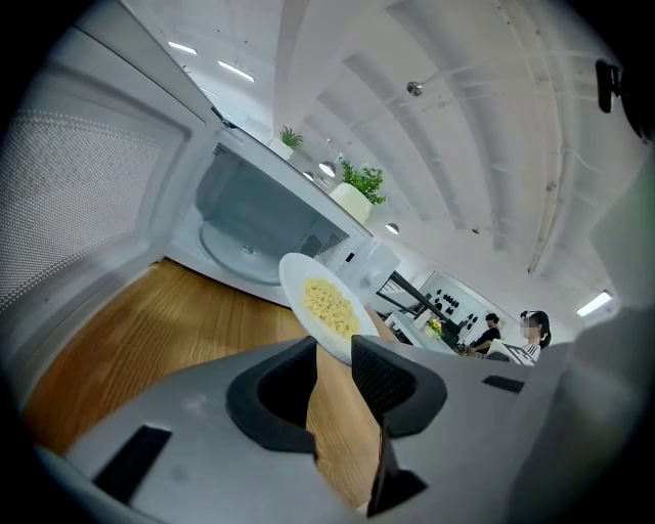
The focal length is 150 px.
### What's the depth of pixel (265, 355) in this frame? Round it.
3 inches

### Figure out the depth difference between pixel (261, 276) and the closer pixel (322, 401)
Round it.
4 inches

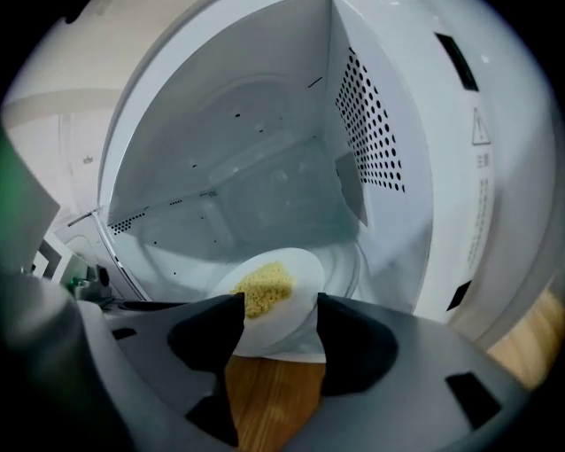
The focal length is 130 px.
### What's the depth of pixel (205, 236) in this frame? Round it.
11 inches

